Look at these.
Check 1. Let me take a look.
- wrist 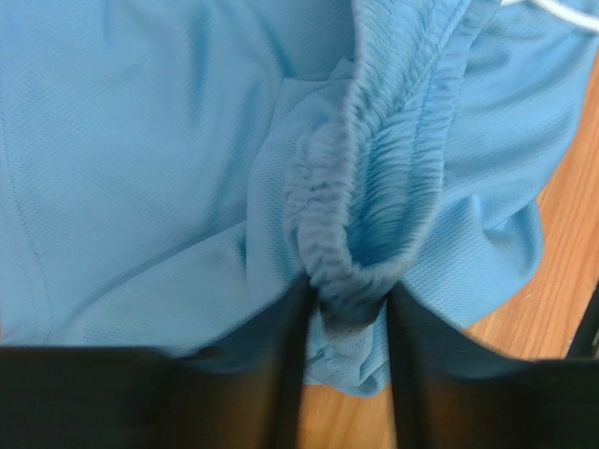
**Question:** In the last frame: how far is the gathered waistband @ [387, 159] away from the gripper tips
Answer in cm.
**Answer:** about 5.2 centimetres

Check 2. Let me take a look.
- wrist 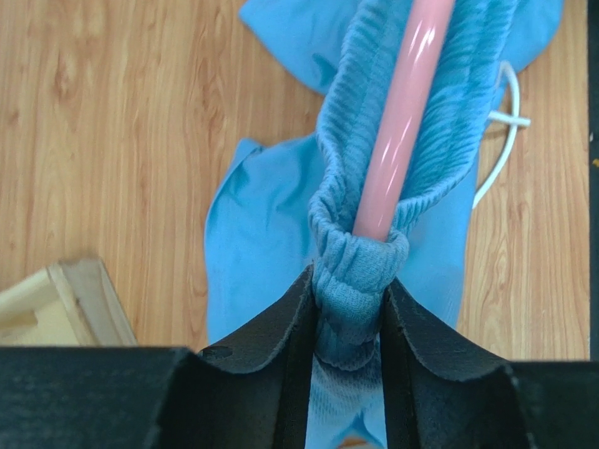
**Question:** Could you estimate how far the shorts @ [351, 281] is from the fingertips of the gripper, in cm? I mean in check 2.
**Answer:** about 3.0 centimetres

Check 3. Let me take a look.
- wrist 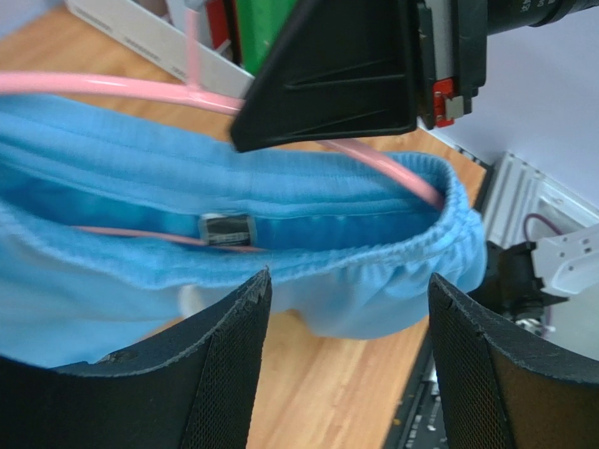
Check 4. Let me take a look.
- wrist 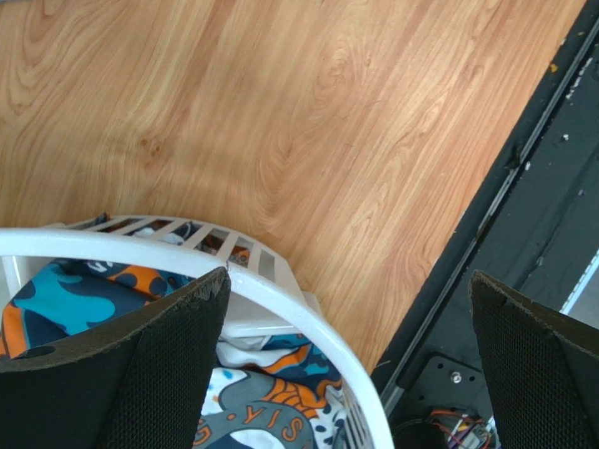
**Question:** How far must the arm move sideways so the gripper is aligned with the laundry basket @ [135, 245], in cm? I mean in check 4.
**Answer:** left 10.4 centimetres

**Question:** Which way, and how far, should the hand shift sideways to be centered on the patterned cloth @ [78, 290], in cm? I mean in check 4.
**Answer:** left 14.8 centimetres

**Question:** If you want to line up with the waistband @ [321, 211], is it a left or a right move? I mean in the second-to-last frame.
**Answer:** left

